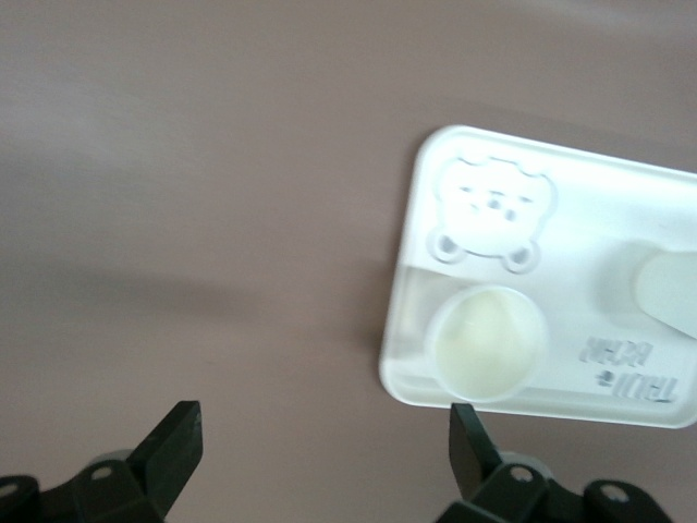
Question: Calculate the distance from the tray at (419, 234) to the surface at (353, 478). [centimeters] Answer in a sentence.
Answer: That's roughly 21.0 centimetres.

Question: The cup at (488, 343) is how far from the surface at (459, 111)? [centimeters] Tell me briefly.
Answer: roughly 18.1 centimetres

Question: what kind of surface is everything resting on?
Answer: It's a plain, smooth brownish-grey surface with a slight sheen.

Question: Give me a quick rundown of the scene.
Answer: A white tray with a cartoon animal drawing and some lettering sits on the right, cut off by the frame edge. A round white cup and another white item, partly out of view, are on it. Two black gripper fingers show along the bottom, and the left side of the surface is empty.

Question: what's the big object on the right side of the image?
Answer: a white tray with rounded corners

